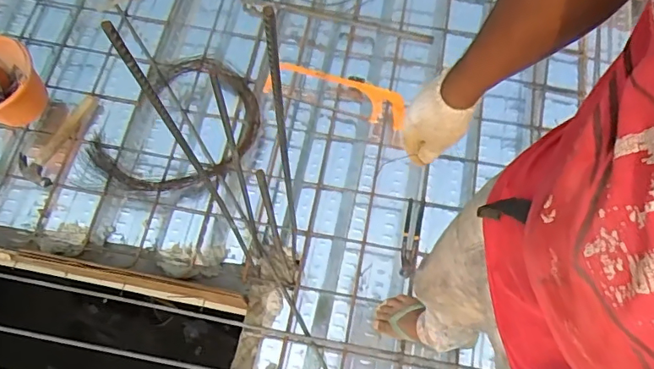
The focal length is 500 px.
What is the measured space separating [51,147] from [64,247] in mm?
336

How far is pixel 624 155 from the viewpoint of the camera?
280 millimetres

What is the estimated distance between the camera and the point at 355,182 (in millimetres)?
1527

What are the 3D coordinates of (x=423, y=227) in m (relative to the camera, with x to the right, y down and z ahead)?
(0.280, 0.123, 1.448)

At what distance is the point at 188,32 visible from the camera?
5.769 ft

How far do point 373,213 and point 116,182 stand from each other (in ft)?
2.511

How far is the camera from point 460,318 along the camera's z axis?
2.675ft

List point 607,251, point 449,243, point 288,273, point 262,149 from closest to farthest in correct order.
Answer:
point 607,251, point 449,243, point 288,273, point 262,149

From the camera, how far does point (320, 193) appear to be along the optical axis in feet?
4.879

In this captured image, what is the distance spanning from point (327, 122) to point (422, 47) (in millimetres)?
432

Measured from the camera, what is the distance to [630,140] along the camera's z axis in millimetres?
277

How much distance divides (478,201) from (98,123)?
1.348 metres

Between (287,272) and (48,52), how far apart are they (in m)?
1.169

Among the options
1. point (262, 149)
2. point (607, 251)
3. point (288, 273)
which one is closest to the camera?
point (607, 251)

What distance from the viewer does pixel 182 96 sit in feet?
5.802

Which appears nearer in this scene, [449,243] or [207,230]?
[449,243]

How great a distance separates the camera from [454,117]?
0.608 metres

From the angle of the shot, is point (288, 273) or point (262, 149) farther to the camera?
point (262, 149)

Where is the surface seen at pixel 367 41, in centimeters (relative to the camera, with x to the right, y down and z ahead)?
(13.6, -47.4, 166.7)

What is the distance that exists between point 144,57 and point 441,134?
1.351m

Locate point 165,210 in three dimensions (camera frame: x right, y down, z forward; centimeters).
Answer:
(-49.5, 7.9, 153.1)

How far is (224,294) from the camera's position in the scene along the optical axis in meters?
1.428

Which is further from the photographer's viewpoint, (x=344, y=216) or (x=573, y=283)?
(x=344, y=216)
